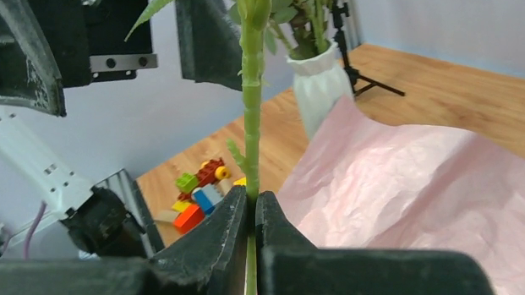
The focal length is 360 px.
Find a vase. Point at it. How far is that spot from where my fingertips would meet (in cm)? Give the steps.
Where the fingertips would meet: at (253, 194), depth: about 14.9 cm
Vase: at (322, 83), depth: about 47.7 cm
Ahead = object depth - fingertip depth = 47.7 - 14.9 = 32.8 cm
Right of the fingertips: about 7.8 cm
Down from the fingertips: about -10.7 cm
Total distance = sqrt(ahead^2 + right^2 + down^2) = sqrt(32.8^2 + 7.8^2 + (-10.7)^2) = 35.4 cm
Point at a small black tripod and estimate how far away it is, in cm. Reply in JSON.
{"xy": [339, 11], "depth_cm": 68.6}
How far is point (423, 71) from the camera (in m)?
0.803
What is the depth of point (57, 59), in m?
0.184
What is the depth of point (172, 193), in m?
0.749
